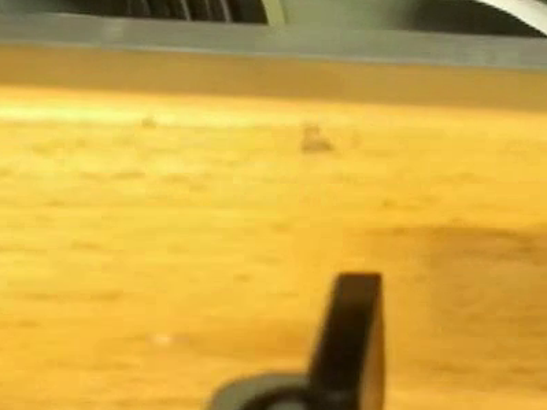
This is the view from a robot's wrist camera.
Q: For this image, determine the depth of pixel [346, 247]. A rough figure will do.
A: 7 inches
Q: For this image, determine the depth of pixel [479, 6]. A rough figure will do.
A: 12 inches
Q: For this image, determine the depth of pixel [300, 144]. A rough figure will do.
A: 7 inches
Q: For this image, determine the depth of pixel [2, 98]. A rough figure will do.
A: 7 inches
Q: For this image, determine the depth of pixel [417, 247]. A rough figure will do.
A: 7 inches
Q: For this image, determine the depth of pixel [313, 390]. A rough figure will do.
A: 5 inches
